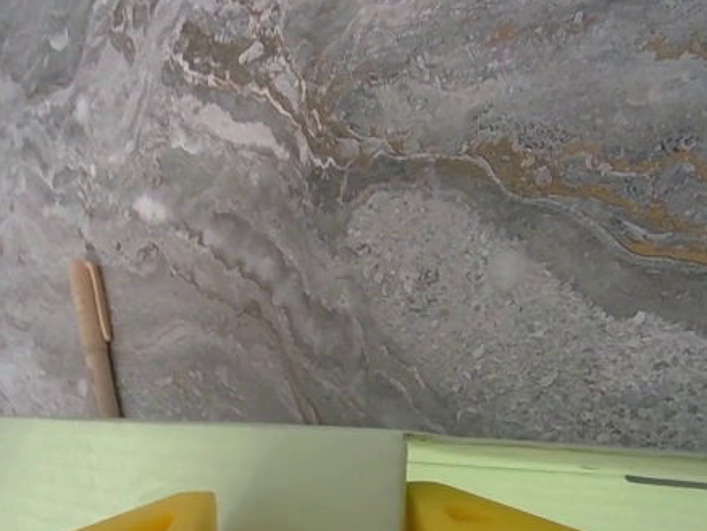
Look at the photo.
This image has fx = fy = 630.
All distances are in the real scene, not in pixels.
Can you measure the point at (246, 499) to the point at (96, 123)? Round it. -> 34 centimeters
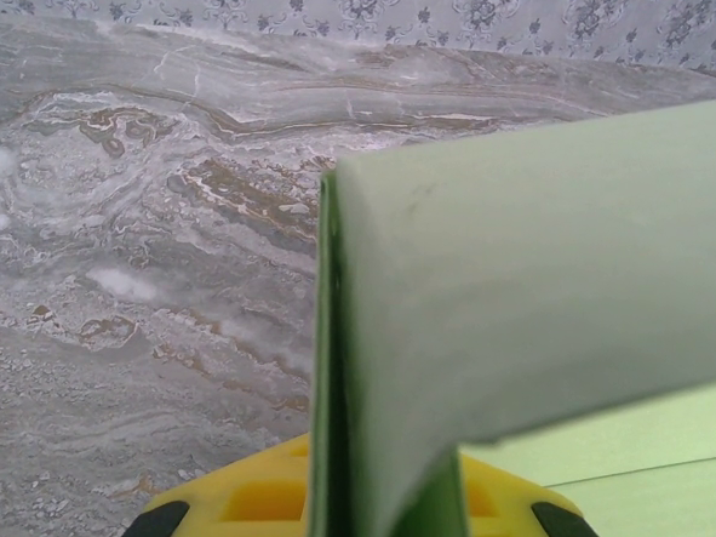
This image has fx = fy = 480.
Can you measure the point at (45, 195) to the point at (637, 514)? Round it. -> 28 centimeters
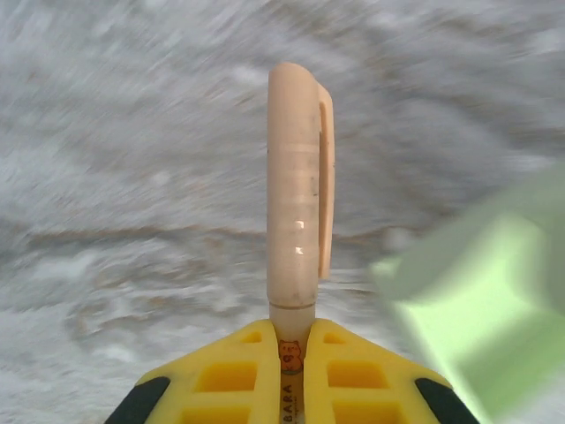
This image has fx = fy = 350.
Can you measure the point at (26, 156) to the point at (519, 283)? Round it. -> 37 centimeters
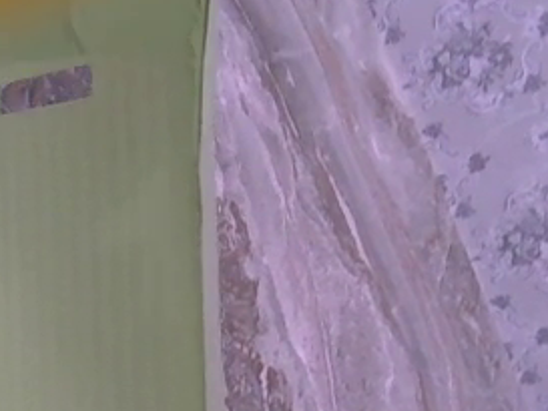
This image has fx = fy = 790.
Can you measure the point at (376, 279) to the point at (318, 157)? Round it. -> 7 centimeters
